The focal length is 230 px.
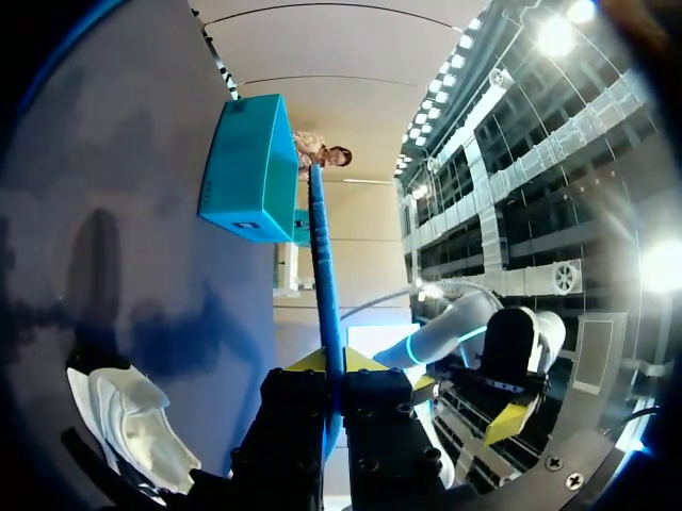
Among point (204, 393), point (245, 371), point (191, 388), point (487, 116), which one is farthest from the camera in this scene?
point (487, 116)

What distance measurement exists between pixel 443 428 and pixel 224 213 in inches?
274.94

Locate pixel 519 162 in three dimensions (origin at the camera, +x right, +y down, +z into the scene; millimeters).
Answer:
(3279, -1790, 2814)

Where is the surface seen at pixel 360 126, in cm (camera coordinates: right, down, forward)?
(23.3, -144.1, 209.8)

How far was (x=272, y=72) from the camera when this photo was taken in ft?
4.350

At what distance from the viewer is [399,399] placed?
0.065m

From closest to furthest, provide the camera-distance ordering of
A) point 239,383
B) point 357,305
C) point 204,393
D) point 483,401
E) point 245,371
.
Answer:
point 204,393 < point 239,383 < point 245,371 < point 357,305 < point 483,401

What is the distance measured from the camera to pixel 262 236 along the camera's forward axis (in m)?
0.620

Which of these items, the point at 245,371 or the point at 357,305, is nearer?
the point at 245,371

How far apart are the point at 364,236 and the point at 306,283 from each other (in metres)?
0.941

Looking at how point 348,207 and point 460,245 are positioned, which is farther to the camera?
point 460,245

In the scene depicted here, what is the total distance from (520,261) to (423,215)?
3501mm

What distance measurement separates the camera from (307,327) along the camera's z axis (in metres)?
2.177

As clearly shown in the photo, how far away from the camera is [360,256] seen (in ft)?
8.263

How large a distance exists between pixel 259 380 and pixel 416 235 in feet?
20.864

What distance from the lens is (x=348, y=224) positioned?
264.2cm

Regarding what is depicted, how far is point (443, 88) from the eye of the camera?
135.93 inches

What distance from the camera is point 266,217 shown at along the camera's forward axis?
41.7cm

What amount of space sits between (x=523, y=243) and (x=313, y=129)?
4.125 metres

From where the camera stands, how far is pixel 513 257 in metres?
3.523

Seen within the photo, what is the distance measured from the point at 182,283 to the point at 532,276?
4369mm

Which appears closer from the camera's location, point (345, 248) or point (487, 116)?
point (345, 248)

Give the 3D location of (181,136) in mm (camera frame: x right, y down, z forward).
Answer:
(-270, -213, 273)
